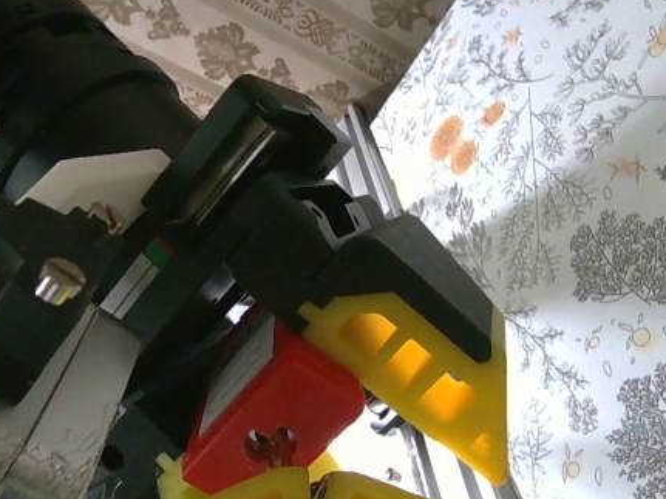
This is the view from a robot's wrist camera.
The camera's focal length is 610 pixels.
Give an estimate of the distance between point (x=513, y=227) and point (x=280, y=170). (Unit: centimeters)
29.5 cm
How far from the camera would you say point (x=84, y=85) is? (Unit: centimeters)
14.0 cm
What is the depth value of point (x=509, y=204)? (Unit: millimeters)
410 mm
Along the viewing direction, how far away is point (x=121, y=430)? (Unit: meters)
0.134 m
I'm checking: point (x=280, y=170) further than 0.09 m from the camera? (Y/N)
Y
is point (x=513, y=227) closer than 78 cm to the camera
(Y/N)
Y
